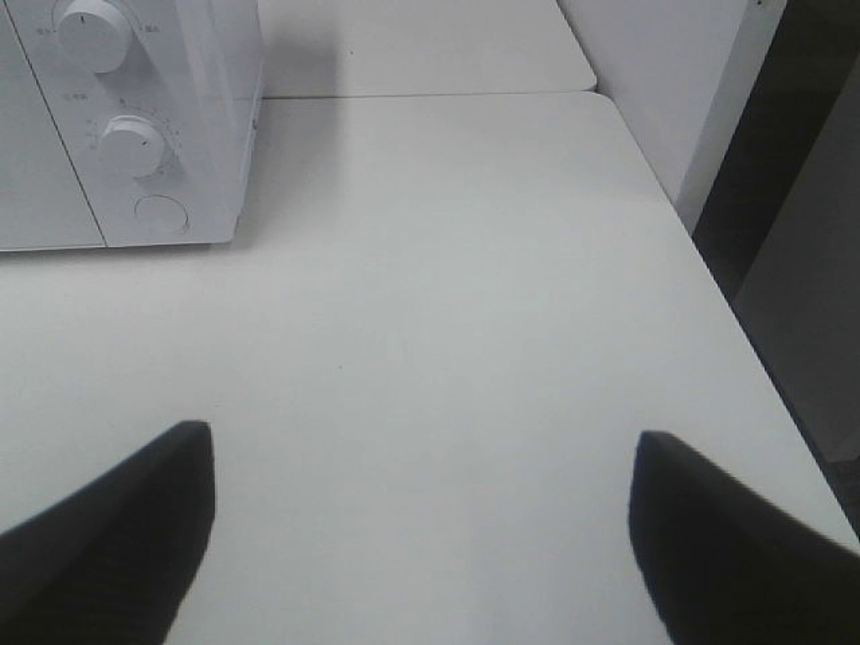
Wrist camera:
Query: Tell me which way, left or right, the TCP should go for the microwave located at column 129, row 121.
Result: left
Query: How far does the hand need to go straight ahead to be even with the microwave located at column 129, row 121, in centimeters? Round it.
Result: 34
